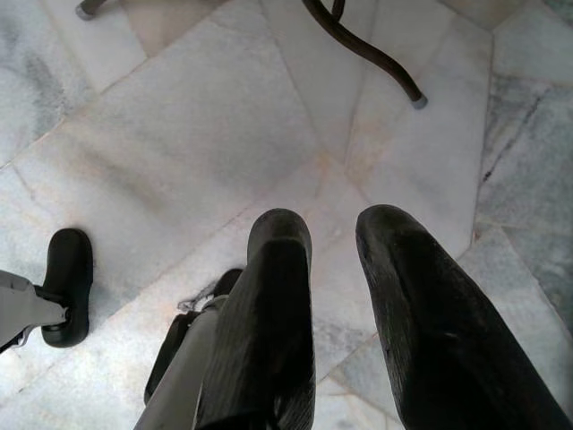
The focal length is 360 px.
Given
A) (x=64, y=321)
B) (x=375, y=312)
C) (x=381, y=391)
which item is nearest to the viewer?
(x=375, y=312)

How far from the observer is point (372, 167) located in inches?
25.98

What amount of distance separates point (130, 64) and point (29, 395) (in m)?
0.594

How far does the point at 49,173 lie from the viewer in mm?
625

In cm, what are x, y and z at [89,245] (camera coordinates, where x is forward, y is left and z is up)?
(61.5, 34.0, -5.8)

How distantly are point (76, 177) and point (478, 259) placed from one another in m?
0.742

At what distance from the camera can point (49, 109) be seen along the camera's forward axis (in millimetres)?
632

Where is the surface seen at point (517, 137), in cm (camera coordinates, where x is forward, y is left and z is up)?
(69.1, -44.4, 14.3)

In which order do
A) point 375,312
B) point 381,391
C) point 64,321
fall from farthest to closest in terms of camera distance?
point 381,391
point 64,321
point 375,312

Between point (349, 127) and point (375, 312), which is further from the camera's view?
point (349, 127)

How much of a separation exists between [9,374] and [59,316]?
0.173m

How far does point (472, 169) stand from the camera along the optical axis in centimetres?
67.8

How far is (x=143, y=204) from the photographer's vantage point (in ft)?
2.068

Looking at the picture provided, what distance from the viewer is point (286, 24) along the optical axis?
66.6 cm

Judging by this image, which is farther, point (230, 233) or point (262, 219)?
point (230, 233)

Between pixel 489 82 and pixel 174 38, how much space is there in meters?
0.602

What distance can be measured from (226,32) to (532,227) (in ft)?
2.236

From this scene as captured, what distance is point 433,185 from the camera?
66.9 centimetres

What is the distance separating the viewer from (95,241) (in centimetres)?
62.1

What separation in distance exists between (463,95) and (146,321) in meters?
0.715

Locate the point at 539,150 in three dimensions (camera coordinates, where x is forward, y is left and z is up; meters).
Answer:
(0.693, -0.487, 0.119)

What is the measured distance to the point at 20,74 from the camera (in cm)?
63.3
